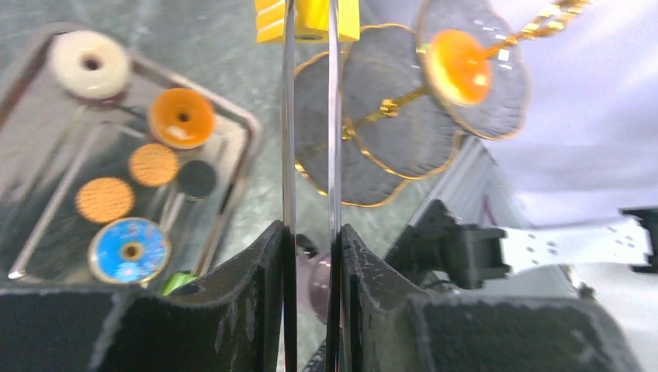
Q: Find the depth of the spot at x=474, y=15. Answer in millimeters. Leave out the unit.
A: 320
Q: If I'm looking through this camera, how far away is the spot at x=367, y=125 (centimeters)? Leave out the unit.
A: 45.6
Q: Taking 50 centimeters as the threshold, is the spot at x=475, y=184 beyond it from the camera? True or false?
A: True.
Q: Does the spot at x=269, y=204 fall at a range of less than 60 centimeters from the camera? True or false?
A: True.
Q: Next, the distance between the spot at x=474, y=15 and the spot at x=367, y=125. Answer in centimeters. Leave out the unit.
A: 18.1
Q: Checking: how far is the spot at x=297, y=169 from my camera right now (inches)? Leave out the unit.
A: 18.8
